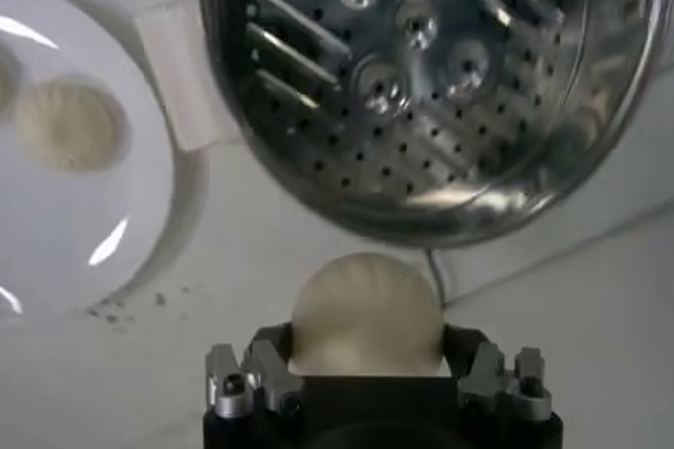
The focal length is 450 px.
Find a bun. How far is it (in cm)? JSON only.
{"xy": [365, 314], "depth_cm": 22.6}
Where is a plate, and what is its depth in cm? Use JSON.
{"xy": [54, 249], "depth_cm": 45.1}
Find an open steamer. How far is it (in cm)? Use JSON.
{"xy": [452, 99], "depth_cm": 34.0}
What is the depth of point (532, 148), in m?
0.35
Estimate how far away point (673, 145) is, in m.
0.58
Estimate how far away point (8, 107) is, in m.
0.41
